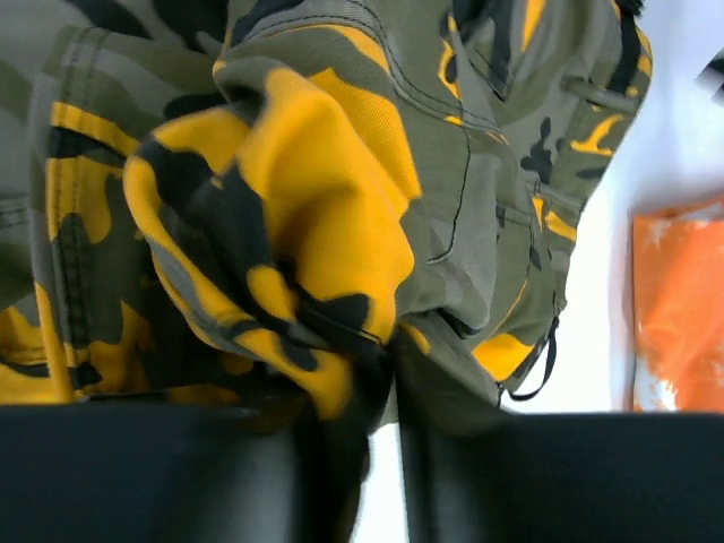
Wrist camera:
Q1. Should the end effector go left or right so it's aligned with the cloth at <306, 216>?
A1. Left

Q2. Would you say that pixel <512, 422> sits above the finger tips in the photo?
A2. No

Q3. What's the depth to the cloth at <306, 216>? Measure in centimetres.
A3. 11 cm

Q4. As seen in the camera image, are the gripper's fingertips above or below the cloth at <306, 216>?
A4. Below

